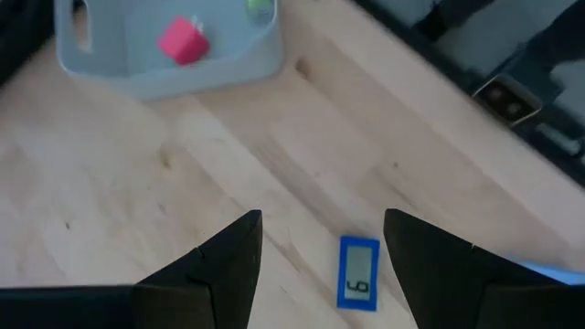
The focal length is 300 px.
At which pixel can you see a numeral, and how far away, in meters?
(365, 286), 0.262 meters

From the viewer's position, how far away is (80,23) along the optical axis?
13.91 inches

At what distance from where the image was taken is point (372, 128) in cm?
28.9

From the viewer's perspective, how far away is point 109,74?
0.301m

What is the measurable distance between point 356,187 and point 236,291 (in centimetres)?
22.2

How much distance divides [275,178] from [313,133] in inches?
2.32

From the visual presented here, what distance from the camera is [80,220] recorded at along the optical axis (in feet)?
1.047

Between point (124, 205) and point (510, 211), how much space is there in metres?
0.378

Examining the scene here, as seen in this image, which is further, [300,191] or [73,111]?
[73,111]

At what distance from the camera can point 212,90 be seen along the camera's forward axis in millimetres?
318

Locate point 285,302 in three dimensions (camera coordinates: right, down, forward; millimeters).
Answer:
(-9, 127, 278)

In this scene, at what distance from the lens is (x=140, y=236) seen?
1.008ft

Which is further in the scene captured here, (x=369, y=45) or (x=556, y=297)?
(x=369, y=45)

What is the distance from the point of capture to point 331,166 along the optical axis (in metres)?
0.289

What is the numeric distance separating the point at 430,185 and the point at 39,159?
16.73 inches

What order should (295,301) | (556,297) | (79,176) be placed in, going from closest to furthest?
(556,297) < (295,301) < (79,176)

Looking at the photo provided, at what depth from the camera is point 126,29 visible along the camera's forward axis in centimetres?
33.1

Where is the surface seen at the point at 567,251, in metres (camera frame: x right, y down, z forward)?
(0.234, 0.073, 0.252)
